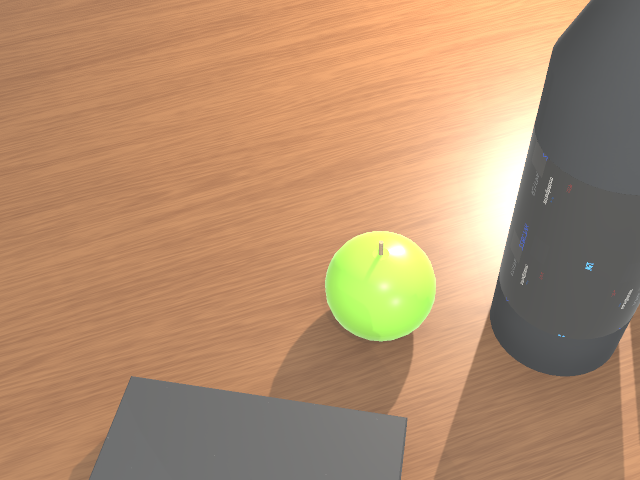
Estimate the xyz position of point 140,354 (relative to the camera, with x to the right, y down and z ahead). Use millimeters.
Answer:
(-110, 70, 420)

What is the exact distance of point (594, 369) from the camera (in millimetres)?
396

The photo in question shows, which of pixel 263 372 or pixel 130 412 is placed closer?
pixel 130 412

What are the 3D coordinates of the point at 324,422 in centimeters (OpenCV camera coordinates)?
(0.2, 9.4, 35.3)

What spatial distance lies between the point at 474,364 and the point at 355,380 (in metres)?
0.071

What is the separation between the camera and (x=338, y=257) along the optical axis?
396 mm

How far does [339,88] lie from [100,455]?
0.356 m

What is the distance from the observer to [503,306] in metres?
0.391

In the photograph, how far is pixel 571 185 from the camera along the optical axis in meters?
0.294

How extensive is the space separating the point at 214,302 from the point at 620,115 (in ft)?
0.896

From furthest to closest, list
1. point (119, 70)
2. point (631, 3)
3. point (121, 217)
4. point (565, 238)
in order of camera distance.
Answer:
point (119, 70)
point (121, 217)
point (565, 238)
point (631, 3)

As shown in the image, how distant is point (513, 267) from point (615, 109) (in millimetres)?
123

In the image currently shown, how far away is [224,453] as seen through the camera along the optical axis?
345 mm

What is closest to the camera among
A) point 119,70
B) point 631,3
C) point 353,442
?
point 631,3

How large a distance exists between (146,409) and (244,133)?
0.257 meters

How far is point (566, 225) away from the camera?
1.016 feet

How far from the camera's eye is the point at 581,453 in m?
0.366

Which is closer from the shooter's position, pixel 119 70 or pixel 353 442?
pixel 353 442

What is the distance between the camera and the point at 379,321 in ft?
1.247

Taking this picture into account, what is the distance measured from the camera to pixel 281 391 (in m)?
0.399

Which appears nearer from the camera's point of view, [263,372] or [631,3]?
[631,3]

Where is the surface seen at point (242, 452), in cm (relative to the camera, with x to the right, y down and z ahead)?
(-3.9, 10.7, 34.5)

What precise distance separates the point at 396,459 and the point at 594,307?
0.124 metres
